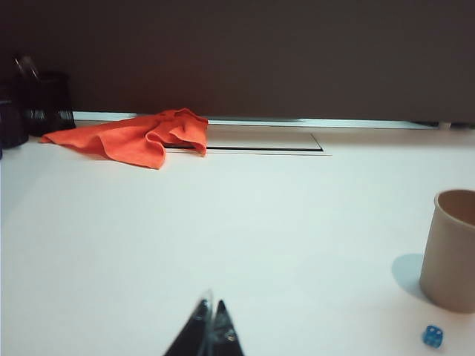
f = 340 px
<question>In the wrist camera image, what side-to-side and up-down translation aligns the tool tip with the blue die, in inches? Reply in plain English.</question>
<answer>6.2 in right and 6.2 in down in the gripper's own frame.</answer>
<question>Looking down from my wrist, is the cup at <447, 274> off to my left?</question>
<answer>no</answer>
<question>How much farther forward along the gripper's axis is the cup at <447, 274> than the fingertips, in inches? Tell me briefly.</question>
<answer>5.9 in ahead.</answer>
<question>how far ahead of the gripper tips is the blue die along its axis
(in inches) Tell me briefly.</question>
<answer>Still 4.3 in.</answer>
